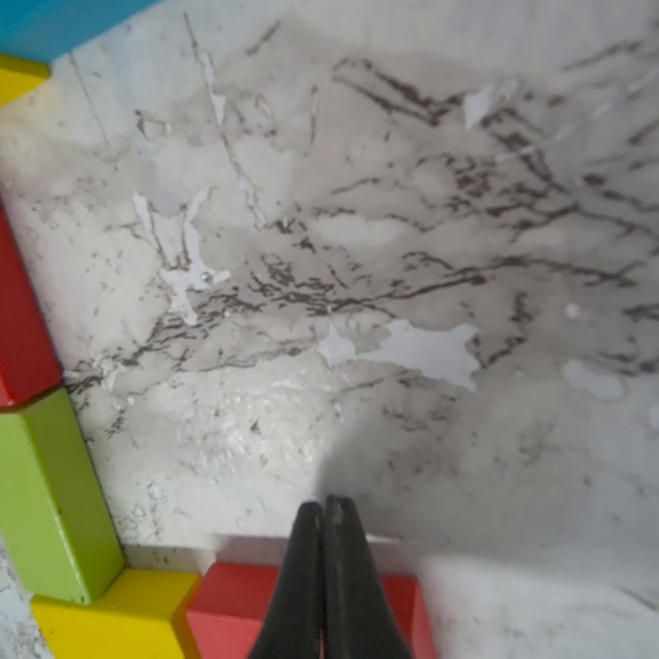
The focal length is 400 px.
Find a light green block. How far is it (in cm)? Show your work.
Location: (27, 451)
Endpoints: (12, 409), (78, 602)
Span in pixels = sqrt((78 - 12)^2 + (602 - 409)^2) = 204 px
True span ≈ 6.0 cm
Depth = focal length * true span / span in pixels = 400 * 6.0 / 204 = 11.8 cm
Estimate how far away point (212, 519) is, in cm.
11.4
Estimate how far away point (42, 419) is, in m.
0.11
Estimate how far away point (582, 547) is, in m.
0.08
